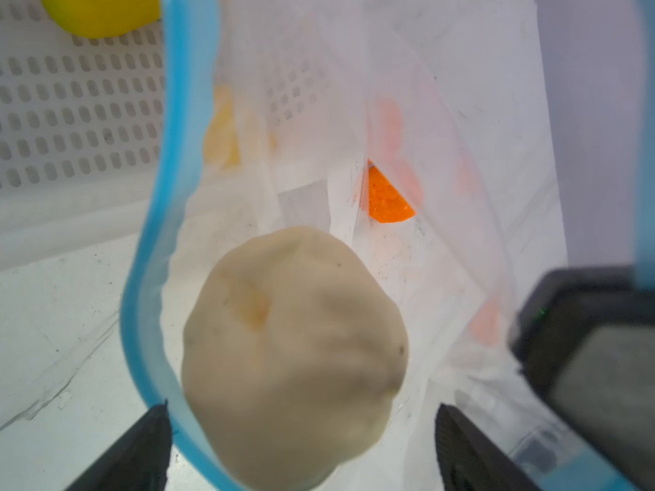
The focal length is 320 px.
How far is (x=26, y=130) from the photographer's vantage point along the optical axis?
7.57 inches

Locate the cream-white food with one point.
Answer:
[294, 347]

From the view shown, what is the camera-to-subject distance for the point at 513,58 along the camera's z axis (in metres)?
0.512

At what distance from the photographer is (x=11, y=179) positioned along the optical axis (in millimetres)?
189

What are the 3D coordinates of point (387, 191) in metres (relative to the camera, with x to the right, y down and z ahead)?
(0.065, -0.056, 0.357)

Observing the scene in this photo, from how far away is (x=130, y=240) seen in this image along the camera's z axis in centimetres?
22.6

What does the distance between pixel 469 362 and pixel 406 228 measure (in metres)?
0.193

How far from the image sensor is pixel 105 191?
0.713ft

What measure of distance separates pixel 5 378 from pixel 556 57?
814 mm

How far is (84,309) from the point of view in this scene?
0.687 feet

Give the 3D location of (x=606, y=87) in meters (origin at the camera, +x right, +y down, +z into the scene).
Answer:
(0.449, -0.240, 0.542)

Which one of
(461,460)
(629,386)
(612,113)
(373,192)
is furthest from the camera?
(612,113)

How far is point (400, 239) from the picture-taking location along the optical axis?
14.54 inches

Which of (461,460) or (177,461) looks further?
(177,461)

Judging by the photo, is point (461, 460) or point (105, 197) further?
point (105, 197)

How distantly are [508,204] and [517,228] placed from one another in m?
0.039

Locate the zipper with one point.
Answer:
(177,111)

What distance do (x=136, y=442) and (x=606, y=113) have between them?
73.1 cm

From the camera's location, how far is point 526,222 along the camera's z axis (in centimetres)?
51.8
